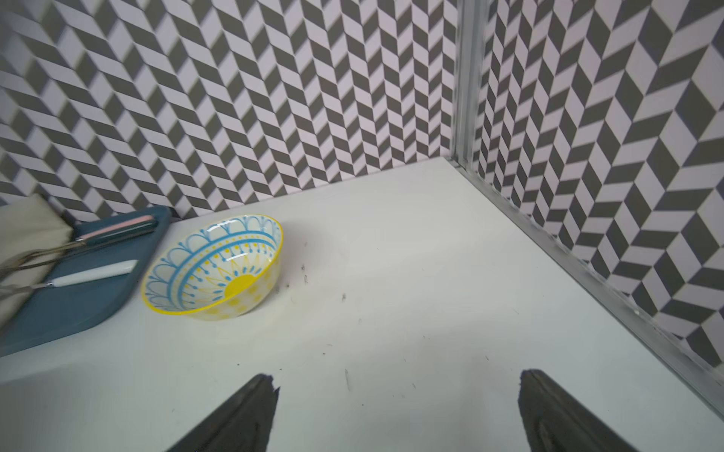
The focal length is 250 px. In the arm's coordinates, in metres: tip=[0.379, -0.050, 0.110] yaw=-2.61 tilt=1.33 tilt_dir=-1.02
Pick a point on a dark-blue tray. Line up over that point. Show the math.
Dark-blue tray: at (78, 305)
Going straight down, the gripper lands at: (395, 451)
Error right in the image ≈ -0.340 m
Error up in the image ≈ 0.124 m
Image right, in the arm's axes = (cos(yaw), sin(yaw)) = (cos(-2.61), sin(-2.61)) = (-0.862, -0.507)
Image up, in the arm's axes = (-sin(yaw), cos(yaw)) = (0.507, -0.862)
Move = error right · image right + error up · image up = -0.340 · (-0.862, -0.507) + 0.124 · (0.507, -0.862) = (0.356, 0.065) m
New position = tip + move = (0.379, -0.050) + (0.356, 0.065) = (0.735, 0.015) m
Distance to move = √(0.356² + 0.065²) = 0.362 m
Lined up to begin with (within 0.02 m)? 0.362 ≥ 0.02, so no
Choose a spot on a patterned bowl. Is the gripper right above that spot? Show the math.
Patterned bowl: at (215, 265)
Going straight down, the gripper lands at: (395, 451)
Error right in the image ≈ -0.191 m
Error up in the image ≈ 0.155 m
Image right, in the arm's axes = (cos(yaw), sin(yaw)) = (cos(-2.61), sin(-2.61)) = (-0.862, -0.507)
Image up, in the arm's axes = (-sin(yaw), cos(yaw)) = (0.507, -0.862)
Move = error right · image right + error up · image up = -0.191 · (-0.862, -0.507) + 0.155 · (0.507, -0.862) = (0.243, -0.037) m
New position = tip + move = (0.379, -0.050) + (0.243, -0.037) = (0.622, -0.087) m
Distance to move = √(0.243² + (-0.037)²) = 0.246 m
Lined up (within 0.02 m)? 0.246 ≥ 0.02, so no
